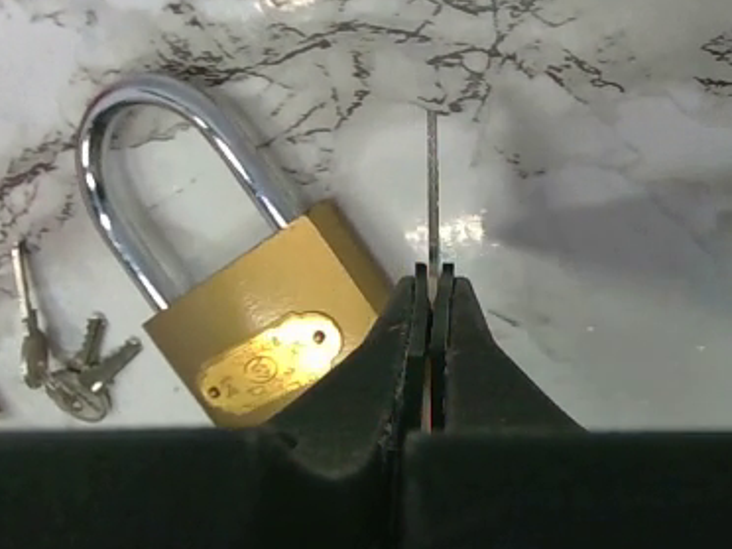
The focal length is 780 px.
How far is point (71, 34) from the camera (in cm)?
19.1
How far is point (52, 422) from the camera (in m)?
0.26
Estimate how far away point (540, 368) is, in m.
0.17
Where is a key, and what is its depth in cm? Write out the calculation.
Position in the image: (67, 392)
Opposite edges: (50, 376), (104, 415)
Apparent size = sqrt((104 - 50)**2 + (415 - 376)**2) = 67 px
Real size ~ 2.1 cm
Distance = focal length * real size / apparent size = 780 * 2.1 / 67 = 24.4 cm
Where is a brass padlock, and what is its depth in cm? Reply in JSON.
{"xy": [256, 333], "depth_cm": 18.0}
